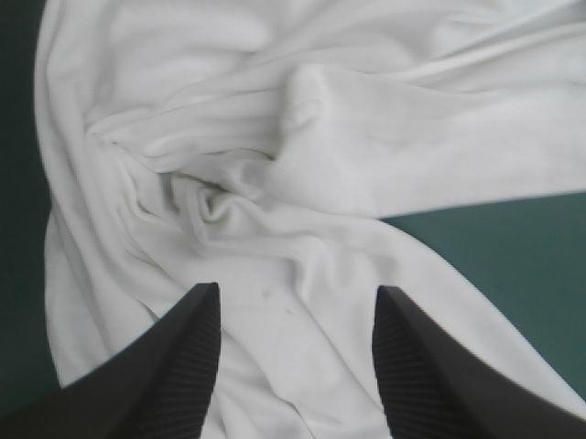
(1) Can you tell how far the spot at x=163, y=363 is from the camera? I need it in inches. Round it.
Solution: 3 inches or so.
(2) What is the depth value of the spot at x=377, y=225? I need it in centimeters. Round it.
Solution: It's roughly 22 centimeters from the lens.
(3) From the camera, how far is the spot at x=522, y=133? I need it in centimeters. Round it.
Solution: About 21 centimeters from the camera.
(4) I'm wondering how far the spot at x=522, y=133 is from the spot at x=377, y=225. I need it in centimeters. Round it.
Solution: approx 8 centimeters
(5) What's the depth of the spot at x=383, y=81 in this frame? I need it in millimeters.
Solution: About 209 millimeters.
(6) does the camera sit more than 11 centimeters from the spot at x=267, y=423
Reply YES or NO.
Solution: YES.
